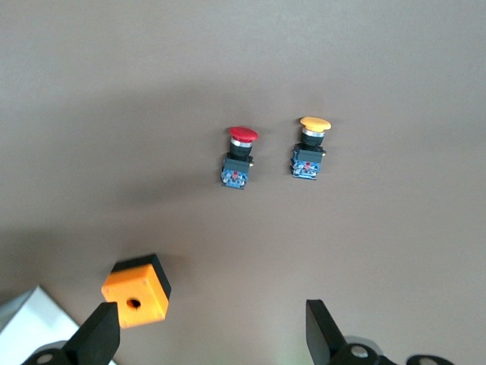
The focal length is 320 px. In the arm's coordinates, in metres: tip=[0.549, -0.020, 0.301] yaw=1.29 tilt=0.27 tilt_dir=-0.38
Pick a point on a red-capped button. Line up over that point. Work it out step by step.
Red-capped button: pixel (243, 135)
Where the gripper would land: (228, 157)
Offset right in the image ≈ 0.020 m
Offset up in the image ≈ 0.031 m
Image right, in the arm's axes = (cos(yaw), sin(yaw)) = (cos(1.29), sin(1.29)) = (0.277, 0.961)
Image up, in the arm's axes = (-sin(yaw), cos(yaw)) = (-0.961, 0.277)
Move = offset right × image right + offset up × image up = 0.020 × (0.277, 0.961) + 0.031 × (-0.961, 0.277) = (-0.024, 0.028) m
New position = tip + move = (0.549, -0.020) + (-0.024, 0.028) = (0.525, 0.008) m
Length of the move = √((-0.024)² + 0.028²) = 0.037 m
Lined up before moving (within 0.02 m)? 0.037 ≥ 0.02, so no
